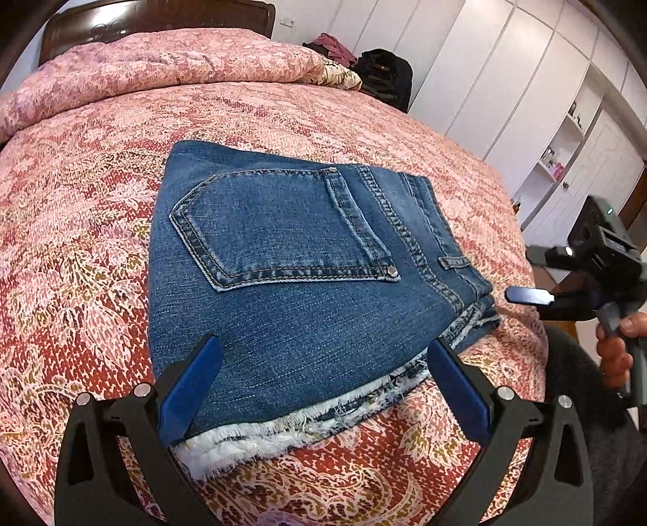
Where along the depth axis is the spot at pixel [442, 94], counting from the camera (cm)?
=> About 154.1 cm from the camera.
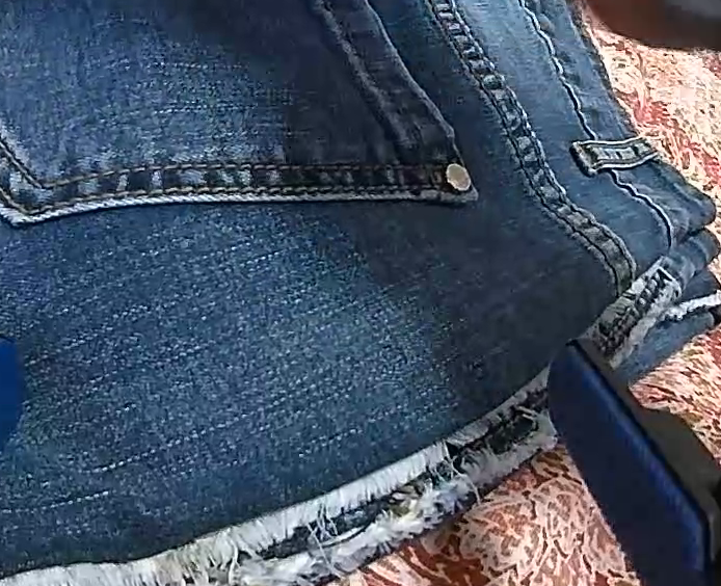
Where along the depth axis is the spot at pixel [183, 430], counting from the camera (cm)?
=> About 11.8 cm from the camera.
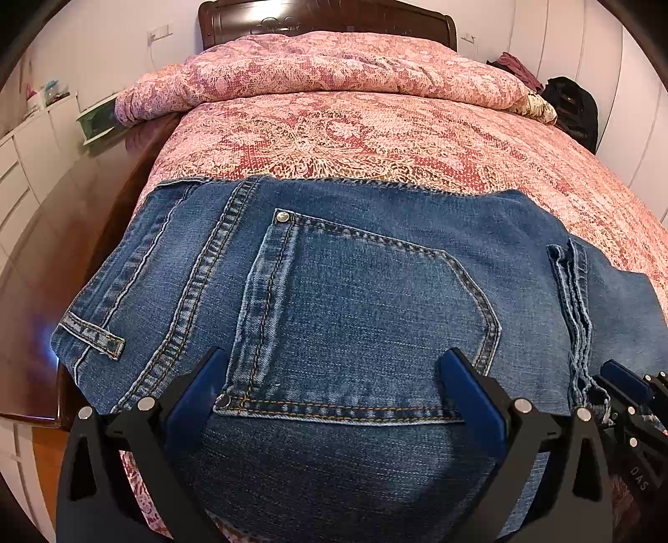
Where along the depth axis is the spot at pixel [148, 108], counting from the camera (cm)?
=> About 42.7 cm from the camera.
